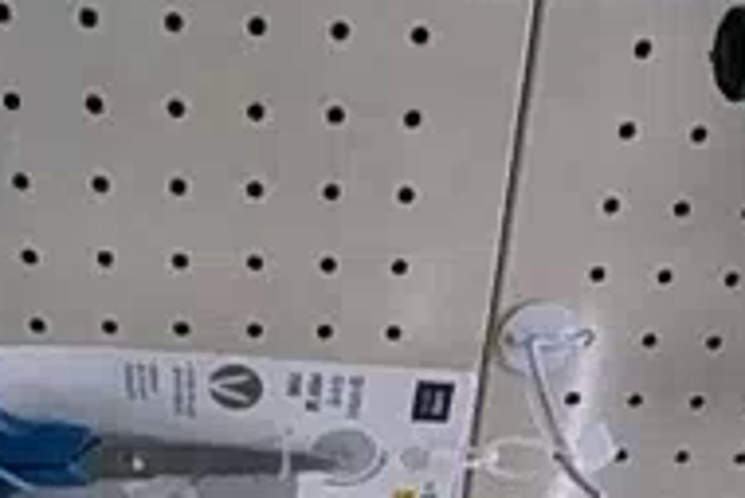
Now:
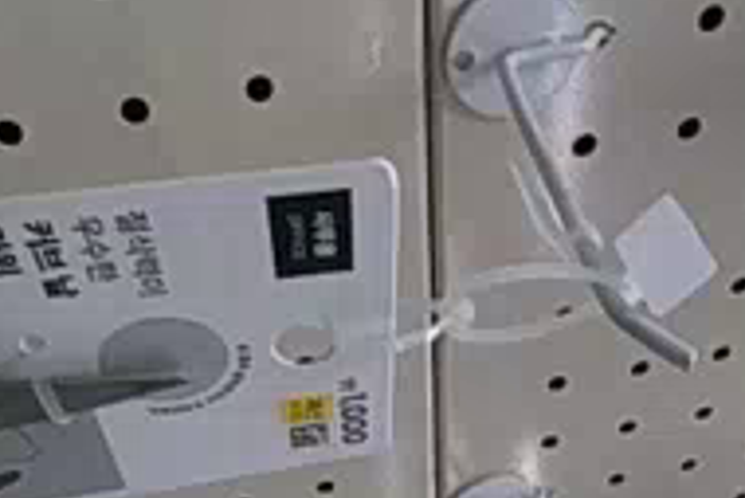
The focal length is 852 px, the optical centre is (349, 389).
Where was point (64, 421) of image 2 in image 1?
[282, 478]
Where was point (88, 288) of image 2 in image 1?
[325, 408]
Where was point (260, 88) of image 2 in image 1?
[394, 333]
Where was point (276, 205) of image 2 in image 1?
[420, 385]
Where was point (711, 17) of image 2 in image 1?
[649, 339]
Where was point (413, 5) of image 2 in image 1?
[485, 303]
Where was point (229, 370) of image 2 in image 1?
[373, 465]
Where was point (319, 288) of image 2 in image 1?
[429, 430]
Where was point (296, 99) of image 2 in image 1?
[412, 343]
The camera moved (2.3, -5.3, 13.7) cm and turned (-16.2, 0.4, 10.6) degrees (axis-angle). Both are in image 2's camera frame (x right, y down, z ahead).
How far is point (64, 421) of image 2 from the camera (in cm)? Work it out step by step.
In image 1: (282, 478)
Lens distortion: small
Corrected for the turn = (282, 478) rotated by (16.2, -0.4, -10.6) degrees = (271, 248)
Disparity in x = 271 - 64 = 207 px
Pixels from centre = 271 - 349 = -78 px
Depth = (focal length * move right - pixels from centre * move ahead) / disparity = (852 * 2.3 - (-78) * 13.7) / 207 = (1959.6 - (-1068.6)) / 207 = 3028.2 / 207 = 14.6 cm
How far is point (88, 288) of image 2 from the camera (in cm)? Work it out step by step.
In image 1: (325, 408)
Lens distortion: small
Corrected for the turn = (325, 408) rotated by (16.2, -0.4, -10.6) degrees = (299, 168)
Disparity in x = 299 - 88 = 211 px
Pixels from centre = 299 - 349 = -50 px
Depth = (focal length * move right - pixels from centre * move ahead) / disparity = (852 * 2.3 - (-50) * 13.7) / 211 = (1959.6 - (-685)) / 211 = 2644.6 / 211 = 12.5 cm
